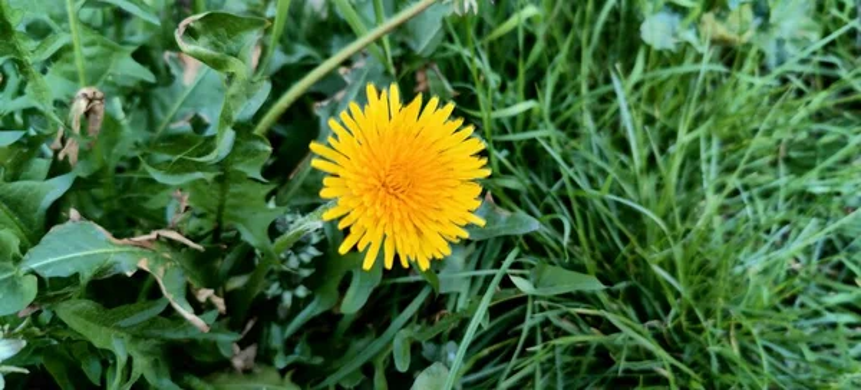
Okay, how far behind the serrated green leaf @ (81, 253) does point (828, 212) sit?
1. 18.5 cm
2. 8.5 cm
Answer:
2
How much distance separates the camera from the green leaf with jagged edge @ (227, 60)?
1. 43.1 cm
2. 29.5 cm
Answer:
2
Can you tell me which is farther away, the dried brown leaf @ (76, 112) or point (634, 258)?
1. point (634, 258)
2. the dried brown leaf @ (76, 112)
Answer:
1
